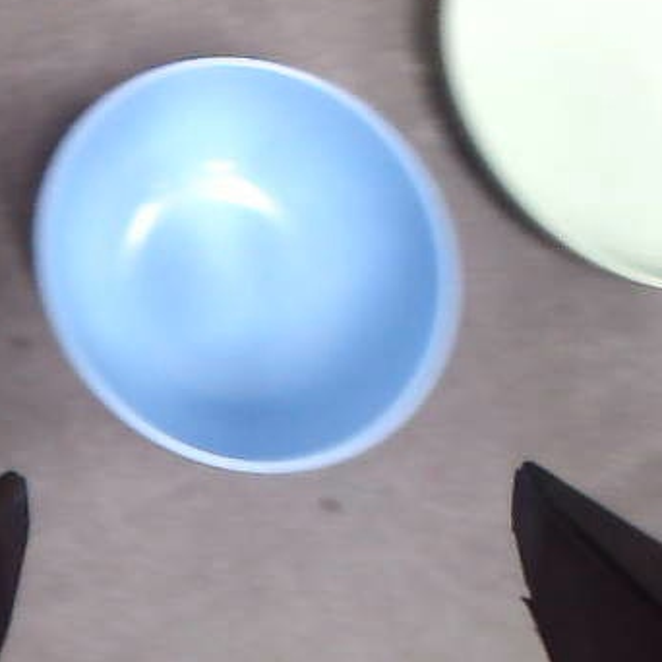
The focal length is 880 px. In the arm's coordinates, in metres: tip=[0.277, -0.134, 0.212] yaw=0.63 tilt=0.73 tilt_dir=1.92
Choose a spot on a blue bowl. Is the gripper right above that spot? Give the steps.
Blue bowl: pixel (248, 279)
Spot straight below the gripper: (144, 550)
Gap right in the image: about 0.033 m
Gap up in the image: about 0.096 m
Image right, in the arm's axes = (cos(yaw), sin(yaw)) = (cos(0.63), sin(0.63)) = (0.808, 0.589)
Image up, in the arm's axes = (-sin(yaw), cos(yaw)) = (-0.589, 0.808)
Move = gap right * image right + gap up * image up = 0.033 * (0.808, 0.589) + 0.096 * (-0.589, 0.808) = (-0.030, 0.097) m
Target = tip + move = (0.277, -0.134) + (-0.030, 0.097) = (0.247, -0.037) m
Length of the move = sqrt((-0.030)^2 + 0.097^2) = 0.102 m
Lined up (within 0.02 m)? 0.102 >= 0.02, so no
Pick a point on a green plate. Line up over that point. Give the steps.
Green plate: pixel (643, 82)
Spot straight below the gripper: (144, 550)
Gap right in the image: about 0.220 m
Gap up in the image: about 0.208 m
Image right, in the arm's axes = (cos(yaw), sin(yaw)) = (cos(0.63), sin(0.63)) = (0.808, 0.589)
Image up, in the arm's axes = (-sin(yaw), cos(yaw)) = (-0.589, 0.808)
Move = gap right * image right + gap up * image up = 0.220 * (0.808, 0.589) + 0.208 * (-0.589, 0.808) = (0.055, 0.298) m
Target = tip + move = (0.277, -0.134) + (0.055, 0.298) = (0.332, 0.164) m
Length of the move = sqrt(0.055^2 + 0.298^2) = 0.303 m
Lined up before moving (within 0.02 m)? 0.303 >= 0.02, so no
